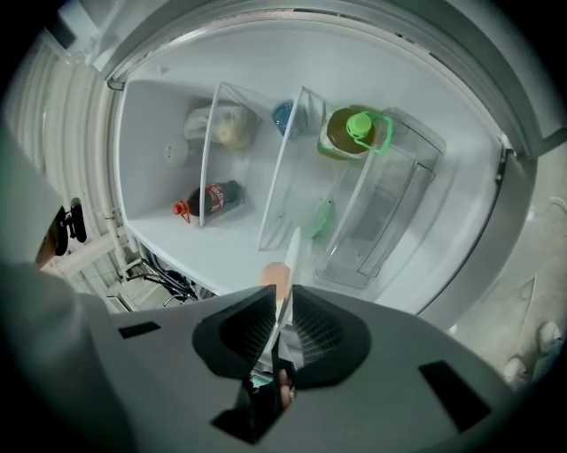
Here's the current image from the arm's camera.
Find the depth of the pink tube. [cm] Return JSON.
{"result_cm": null}

Kindly provide the distance between the cola bottle at (208, 199) and the point at (286, 132). [cm] Return JSON.
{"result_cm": 30.4}

